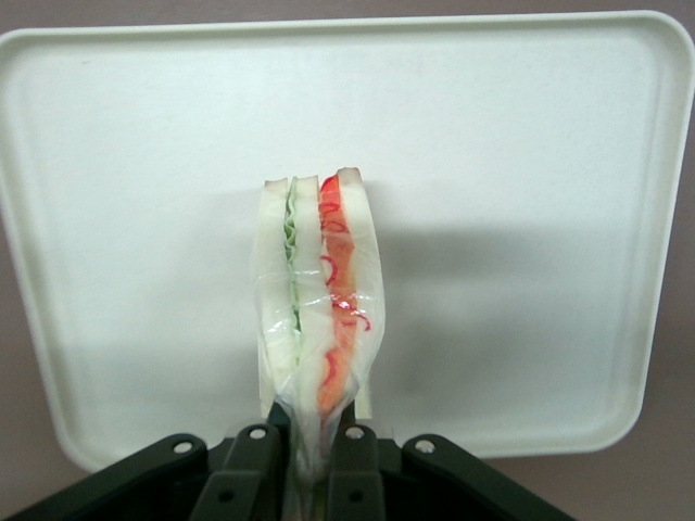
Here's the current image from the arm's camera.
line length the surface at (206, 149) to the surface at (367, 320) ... 142 mm.
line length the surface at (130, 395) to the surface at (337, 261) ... 188 mm.
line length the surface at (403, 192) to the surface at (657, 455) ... 260 mm.
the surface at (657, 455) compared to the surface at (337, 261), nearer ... The surface at (337, 261).
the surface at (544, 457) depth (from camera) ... 292 mm.
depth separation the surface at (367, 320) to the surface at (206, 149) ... 74 mm.
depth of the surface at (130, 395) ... 269 mm.
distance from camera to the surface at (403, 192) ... 241 mm.
